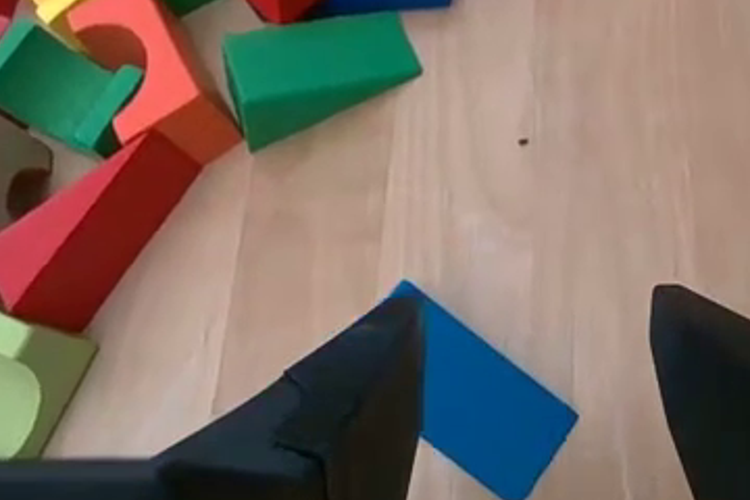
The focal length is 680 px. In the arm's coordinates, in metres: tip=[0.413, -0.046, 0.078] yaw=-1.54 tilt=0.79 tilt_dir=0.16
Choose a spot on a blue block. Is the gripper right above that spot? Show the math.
Blue block: pixel (496, 423)
Spot straight below the gripper: (547, 405)
Error right in the image ≈ -0.014 m
Error up in the image ≈ -0.005 m
Image right, in the arm's axes = (cos(yaw), sin(yaw)) = (cos(-1.54), sin(-1.54)) = (0.031, -1.000)
Image up, in the arm's axes = (-sin(yaw), cos(yaw)) = (1.000, 0.031)
Move = error right × image right + error up × image up = -0.014 × (0.031, -1.000) + (-0.005) × (1.000, 0.031) = (-0.005, 0.014) m
New position = tip + move = (0.413, -0.046) + (-0.005, 0.014) = (0.408, -0.032) m
Length of the move = √((-0.005)² + 0.014²) = 0.015 m
Lined up (within 0.02 m)? 0.015 < 0.02, so yes
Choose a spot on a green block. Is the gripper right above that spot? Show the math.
Green block: pixel (307, 69)
Spot straight below the gripper: (547, 405)
Error right in the image ≈ -0.072 m
Error up in the image ≈ 0.104 m
Image right, in the arm's axes = (cos(yaw), sin(yaw)) = (cos(-1.54), sin(-1.54)) = (0.031, -1.000)
Image up, in the arm's axes = (-sin(yaw), cos(yaw)) = (1.000, 0.031)
Move = error right × image right + error up × image up = -0.072 × (0.031, -1.000) + 0.104 × (1.000, 0.031) = (0.102, 0.075) m
New position = tip + move = (0.413, -0.046) + (0.102, 0.075) = (0.515, 0.029) m
Length of the move = √(0.102² + 0.075²) = 0.127 m
Lined up (within 0.02 m)? 0.127 ≥ 0.02, so no
